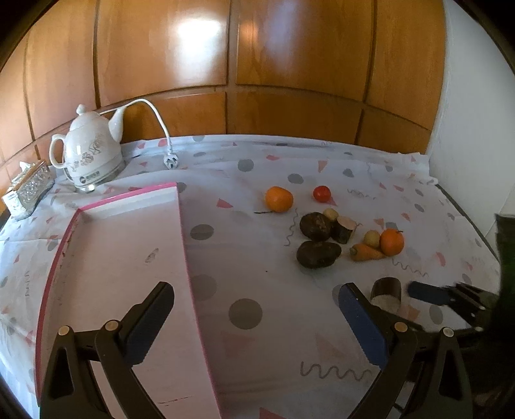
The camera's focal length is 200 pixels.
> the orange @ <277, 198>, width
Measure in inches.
1.6 in
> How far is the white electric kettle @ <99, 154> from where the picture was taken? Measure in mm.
302 mm
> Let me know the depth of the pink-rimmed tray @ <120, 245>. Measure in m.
0.214 m
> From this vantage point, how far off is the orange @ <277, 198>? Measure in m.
0.273 m
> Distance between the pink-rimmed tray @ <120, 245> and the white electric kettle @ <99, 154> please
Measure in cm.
25.1 cm
